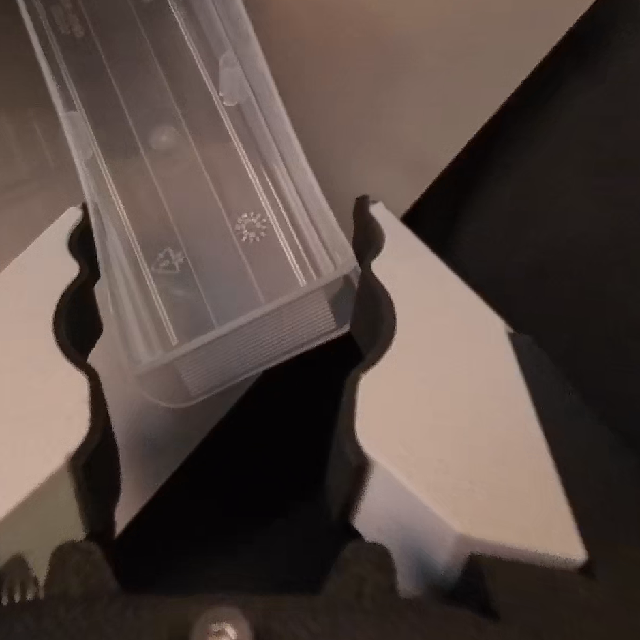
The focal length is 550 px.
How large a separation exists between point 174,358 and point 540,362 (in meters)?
0.096

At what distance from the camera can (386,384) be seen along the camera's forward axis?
0.278 ft

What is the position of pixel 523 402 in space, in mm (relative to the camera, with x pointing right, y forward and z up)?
(27, 85, -11)

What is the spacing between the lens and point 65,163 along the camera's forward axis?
0.528 feet

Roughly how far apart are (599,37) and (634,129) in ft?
0.129

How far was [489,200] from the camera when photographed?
0.197 m

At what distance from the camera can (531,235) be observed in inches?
7.82

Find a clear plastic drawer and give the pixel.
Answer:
(153, 103)

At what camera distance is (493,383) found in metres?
0.087

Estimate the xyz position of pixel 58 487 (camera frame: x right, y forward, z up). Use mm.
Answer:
(-32, 65, -20)

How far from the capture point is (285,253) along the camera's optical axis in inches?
6.68

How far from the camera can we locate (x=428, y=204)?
7.57 inches

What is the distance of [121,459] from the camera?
0.525 feet
